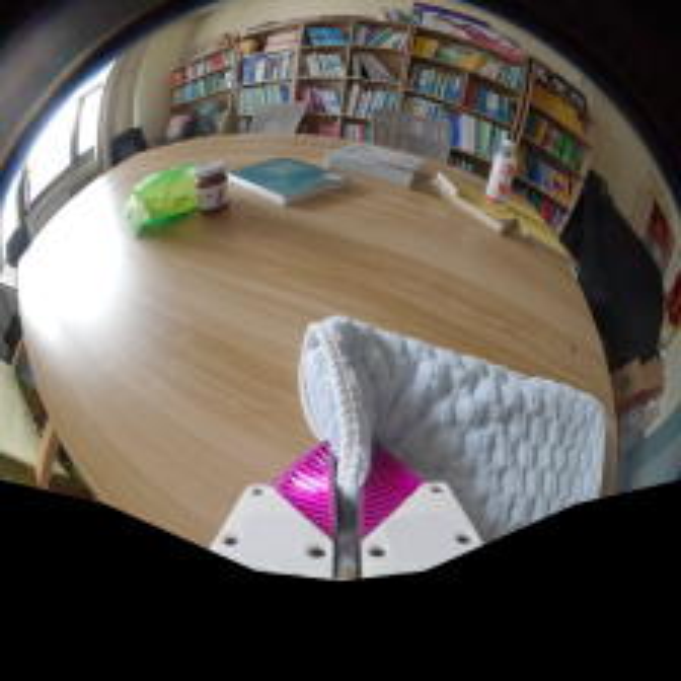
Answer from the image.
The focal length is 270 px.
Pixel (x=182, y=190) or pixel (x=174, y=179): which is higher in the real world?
Pixel (x=174, y=179).
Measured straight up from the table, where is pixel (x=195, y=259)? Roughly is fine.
0 millimetres.
